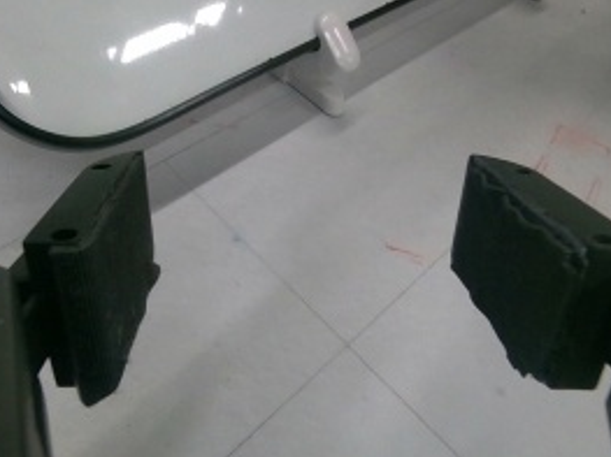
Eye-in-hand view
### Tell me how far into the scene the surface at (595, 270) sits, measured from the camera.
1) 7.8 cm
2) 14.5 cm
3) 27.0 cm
1

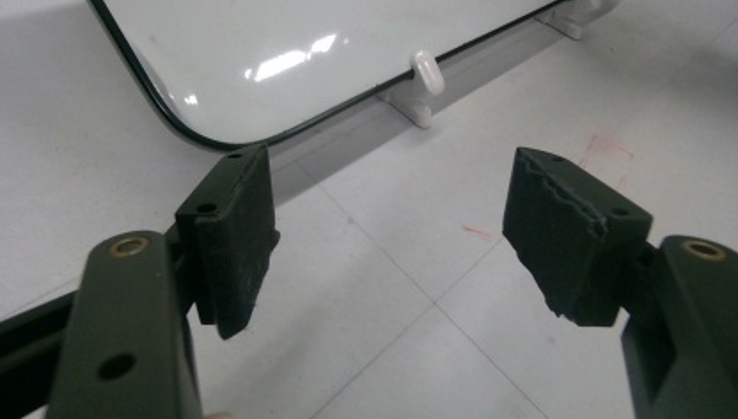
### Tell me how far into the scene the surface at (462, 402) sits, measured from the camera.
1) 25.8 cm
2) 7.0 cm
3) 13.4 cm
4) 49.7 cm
3

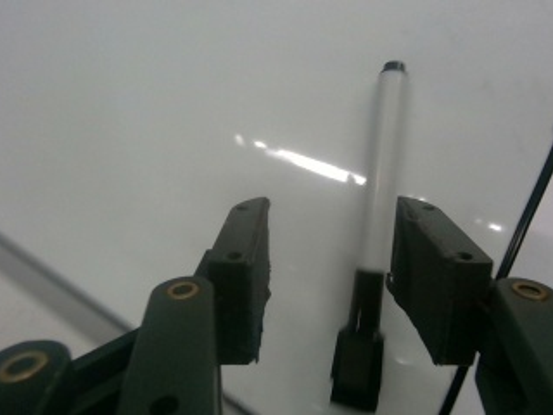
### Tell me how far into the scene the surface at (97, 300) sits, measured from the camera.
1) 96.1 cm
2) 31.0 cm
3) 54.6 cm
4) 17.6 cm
4

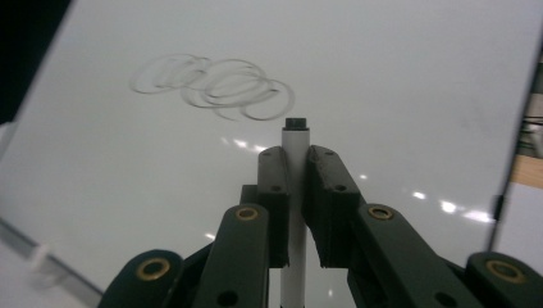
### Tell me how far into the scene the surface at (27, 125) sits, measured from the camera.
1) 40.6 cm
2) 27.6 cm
2

